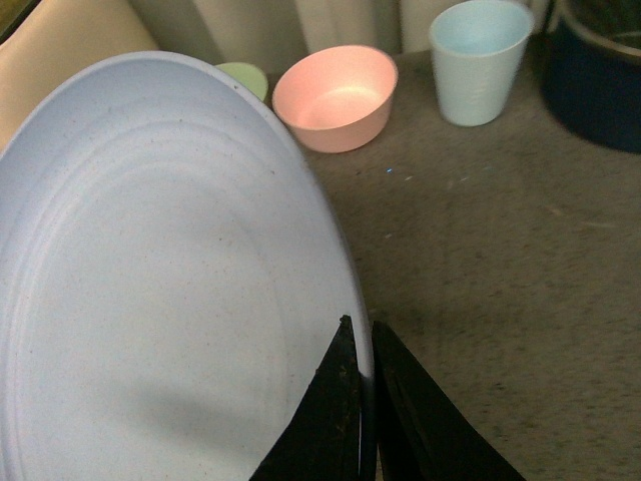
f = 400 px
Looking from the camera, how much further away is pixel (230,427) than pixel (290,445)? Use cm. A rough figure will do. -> 6
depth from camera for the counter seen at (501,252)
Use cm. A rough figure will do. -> 29
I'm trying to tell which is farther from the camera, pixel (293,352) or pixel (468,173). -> pixel (468,173)
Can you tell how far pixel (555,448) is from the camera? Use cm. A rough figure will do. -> 22
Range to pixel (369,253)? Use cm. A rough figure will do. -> 32
